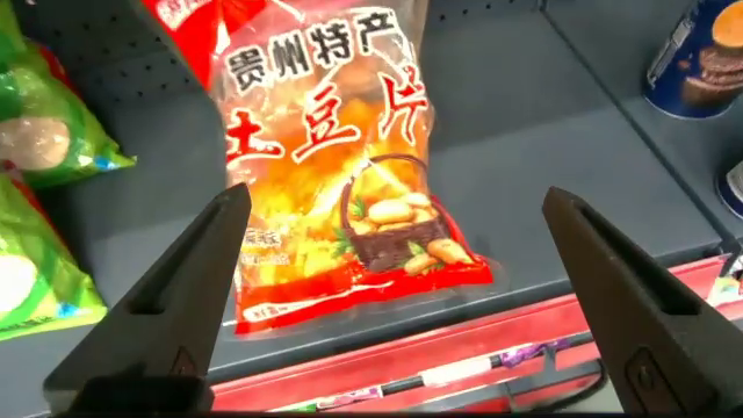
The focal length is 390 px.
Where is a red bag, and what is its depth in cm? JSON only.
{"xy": [337, 174], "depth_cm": 24.3}
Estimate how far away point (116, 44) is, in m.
0.363
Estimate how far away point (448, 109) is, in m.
0.356
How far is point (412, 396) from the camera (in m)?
0.635
